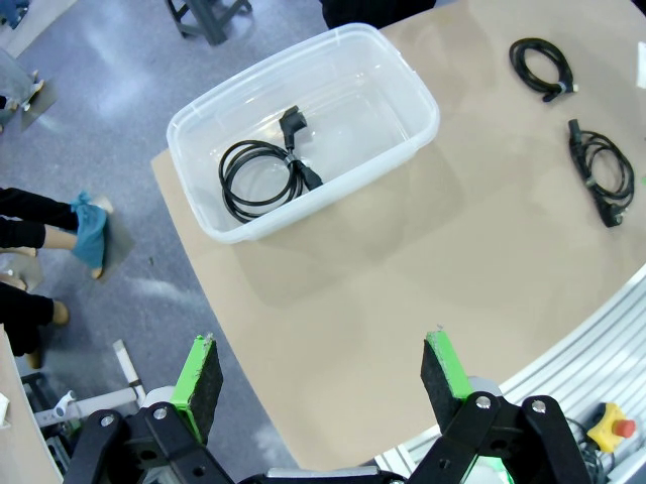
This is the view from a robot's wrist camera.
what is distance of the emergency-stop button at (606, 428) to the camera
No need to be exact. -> 49 cm
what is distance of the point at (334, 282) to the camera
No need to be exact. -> 52 cm
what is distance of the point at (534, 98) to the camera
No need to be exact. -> 52 cm
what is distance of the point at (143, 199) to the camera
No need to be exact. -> 160 cm
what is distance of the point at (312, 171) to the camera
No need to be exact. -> 50 cm
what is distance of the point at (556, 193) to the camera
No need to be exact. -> 49 cm
